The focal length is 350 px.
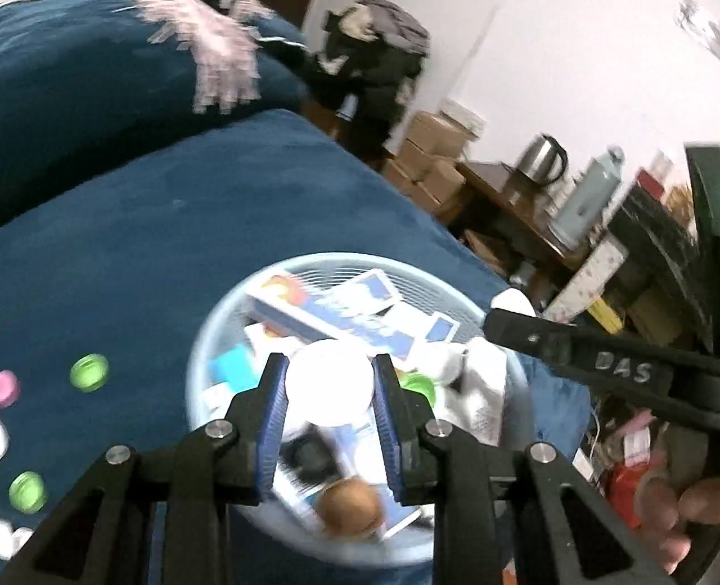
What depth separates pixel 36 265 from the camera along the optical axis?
26.9 cm

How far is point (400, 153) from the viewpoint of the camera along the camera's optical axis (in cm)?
159.8

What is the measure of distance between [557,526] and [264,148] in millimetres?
660

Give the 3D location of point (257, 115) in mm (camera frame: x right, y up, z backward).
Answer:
(-223, 391, -668)

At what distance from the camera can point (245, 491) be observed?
0.064m

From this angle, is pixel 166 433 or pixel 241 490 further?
pixel 166 433

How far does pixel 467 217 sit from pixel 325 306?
46.08 inches

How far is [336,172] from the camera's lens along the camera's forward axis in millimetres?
600

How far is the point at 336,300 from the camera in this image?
0.845 feet

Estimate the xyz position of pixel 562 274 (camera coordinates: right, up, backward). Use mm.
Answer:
(685, 51, -1021)

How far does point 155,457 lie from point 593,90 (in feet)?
5.645

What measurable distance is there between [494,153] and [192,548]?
1758 millimetres

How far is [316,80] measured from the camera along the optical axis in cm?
142.4

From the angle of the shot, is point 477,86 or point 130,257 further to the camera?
point 477,86

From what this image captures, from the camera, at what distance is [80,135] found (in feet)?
1.079

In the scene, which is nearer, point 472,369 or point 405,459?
point 405,459

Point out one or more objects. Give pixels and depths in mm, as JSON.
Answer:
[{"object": "plain white cap", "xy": [330, 390], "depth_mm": 119}, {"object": "pale blue basket", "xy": [222, 328], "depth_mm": 232}, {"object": "blue blanket", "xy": [121, 251], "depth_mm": 331}, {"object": "kettle", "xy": [540, 161], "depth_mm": 1173}]

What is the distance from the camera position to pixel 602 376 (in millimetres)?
80
